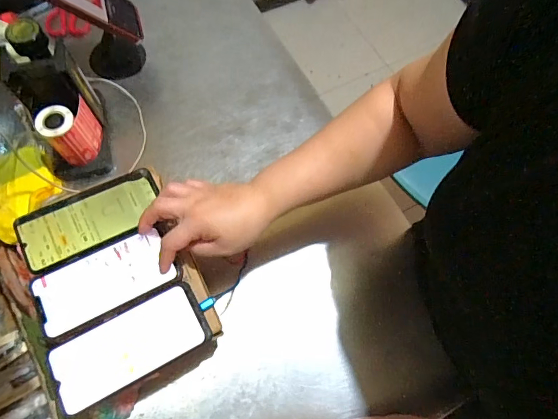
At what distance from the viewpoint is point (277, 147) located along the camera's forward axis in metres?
0.630

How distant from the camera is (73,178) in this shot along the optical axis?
58.8cm

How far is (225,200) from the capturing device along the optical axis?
0.430 metres

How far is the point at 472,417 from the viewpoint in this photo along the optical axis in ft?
1.537

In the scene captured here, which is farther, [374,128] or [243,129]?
[243,129]

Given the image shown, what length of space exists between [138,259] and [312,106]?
0.375m

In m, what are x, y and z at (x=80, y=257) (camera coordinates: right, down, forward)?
(-0.227, 0.055, 0.453)

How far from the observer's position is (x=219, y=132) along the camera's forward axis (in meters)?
0.639

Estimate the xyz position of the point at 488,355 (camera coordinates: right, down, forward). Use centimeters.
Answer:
(25.9, 18.0, 48.8)

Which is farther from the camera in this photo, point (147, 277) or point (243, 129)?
point (243, 129)

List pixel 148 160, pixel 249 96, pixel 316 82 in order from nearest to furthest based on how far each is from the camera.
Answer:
pixel 148 160 → pixel 249 96 → pixel 316 82

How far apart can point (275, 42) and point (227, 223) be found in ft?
1.463

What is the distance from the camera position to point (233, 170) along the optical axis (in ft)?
2.005

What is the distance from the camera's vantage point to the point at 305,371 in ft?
1.690

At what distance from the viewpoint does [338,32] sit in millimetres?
1742

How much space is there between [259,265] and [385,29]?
1577mm

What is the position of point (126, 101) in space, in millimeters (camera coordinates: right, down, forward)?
(-250, -177, 648)

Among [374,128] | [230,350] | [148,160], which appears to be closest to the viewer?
[374,128]

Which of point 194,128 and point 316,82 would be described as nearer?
point 194,128

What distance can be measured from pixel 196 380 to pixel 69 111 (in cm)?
38.9

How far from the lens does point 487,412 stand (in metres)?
0.465

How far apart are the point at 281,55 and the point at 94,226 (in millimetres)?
446

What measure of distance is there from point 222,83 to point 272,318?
15.68 inches
